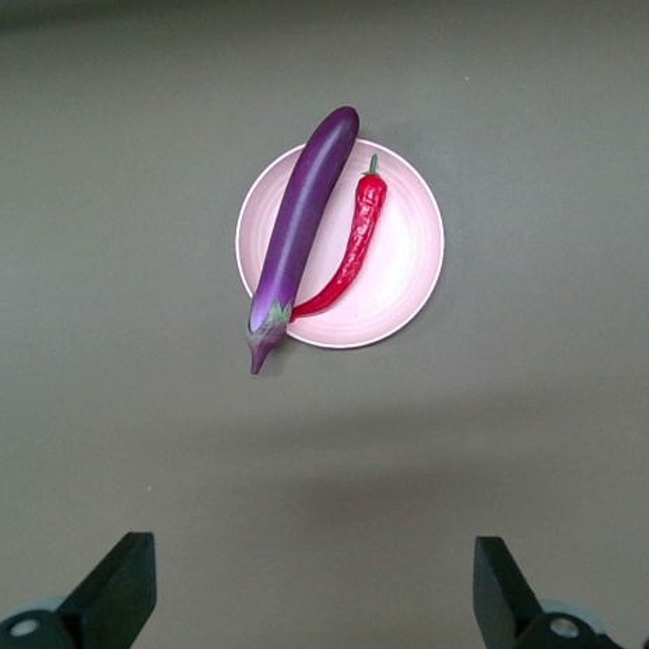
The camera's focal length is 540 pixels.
With the gripper opened to 2 centimetres, will the purple eggplant fit between the fingers?
[A] No
[B] Yes
-> [A]
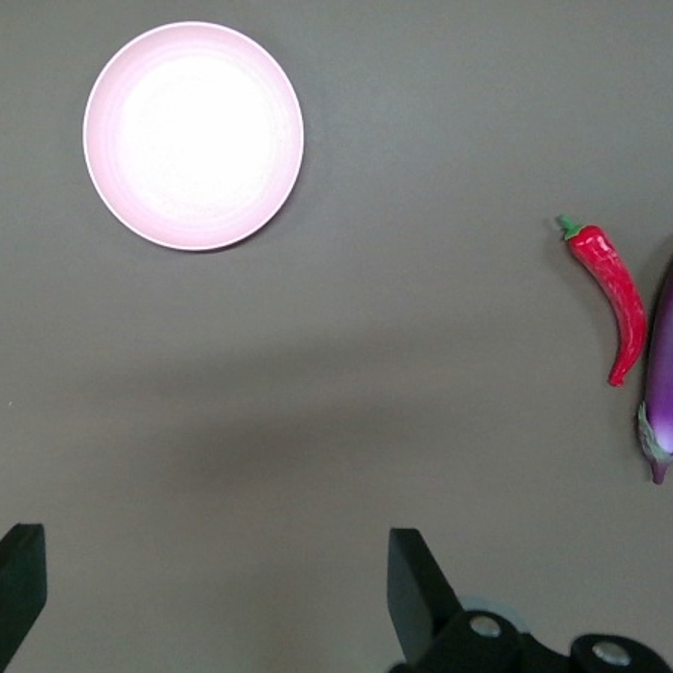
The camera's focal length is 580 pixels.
With the gripper opened to 44 centimetres, will the pink plate fit between the fingers?
[A] Yes
[B] No
-> [A]
